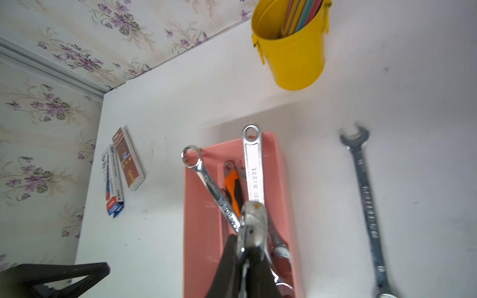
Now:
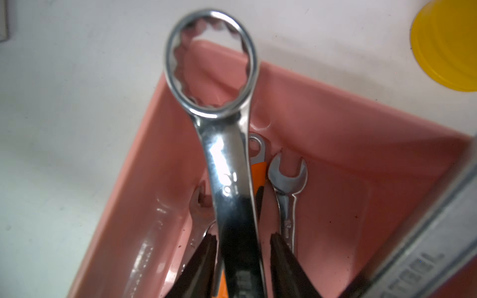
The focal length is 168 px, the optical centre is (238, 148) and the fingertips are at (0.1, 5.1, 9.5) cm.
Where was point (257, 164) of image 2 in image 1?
[230, 173]
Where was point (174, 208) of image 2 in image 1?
[212, 205]
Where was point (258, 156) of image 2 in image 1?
[231, 169]
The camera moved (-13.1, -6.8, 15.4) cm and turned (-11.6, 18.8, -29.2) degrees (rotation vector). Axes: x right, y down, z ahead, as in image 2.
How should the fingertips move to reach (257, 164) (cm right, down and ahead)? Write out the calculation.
Match in image 1: (230, 173)
Lens distortion: small
Without the rotation = (230, 173) rotated by (11.6, -18.8, 29.2) degrees = (171, 118)
Disparity in x = 171 - 257 = -86 px
Pixels from centre = 171 - 238 = -67 px
Depth = (focal length * move right - pixels from centre * move ahead) / disparity = (168 * (-13.1) - (-67) * 15.4) / (-86) = (-2200.8 - (-1031.8)) / (-86) = -1169 / (-86) = 13.6 cm
Right of the camera = (x - centre x) * depth / focal length = (257 - 238) * 13.6 / 168 = 1.5 cm
Down from the camera = (y - centre y) * depth / focal length = (164 - 148) * 13.6 / 168 = 1.3 cm
Offset = (right, down, depth) - fingertips = (1.5, 1.3, 13.6) - (0.1, 5.1, 9.5) = (1.4, -3.8, 4.1) cm
Between the fingers? no
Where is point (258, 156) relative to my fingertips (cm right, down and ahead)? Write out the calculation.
Match in image 1: (231, 169)
Lens distortion: small
Without the rotation = (231, 169) rotated by (11.6, -18.8, 29.2) degrees = (174, 115)
Disparity in x = 174 - 258 = -84 px
Pixels from centre = 174 - 238 = -64 px
Depth = (focal length * move right - pixels from centre * move ahead) / disparity = (168 * (-13.1) - (-64) * 15.4) / (-84) = (-2200.8 - (-985.6)) / (-84) = -1215.2 / (-84) = 14.5 cm
Right of the camera = (x - centre x) * depth / focal length = (258 - 238) * 14.5 / 168 = 1.7 cm
Down from the camera = (y - centre y) * depth / focal length = (156 - 148) * 14.5 / 168 = 0.7 cm
Offset = (right, down, depth) - fingertips = (1.7, 0.7, 14.5) - (0.1, 5.1, 9.5) = (1.6, -4.4, 5.0) cm
Between the fingers? no
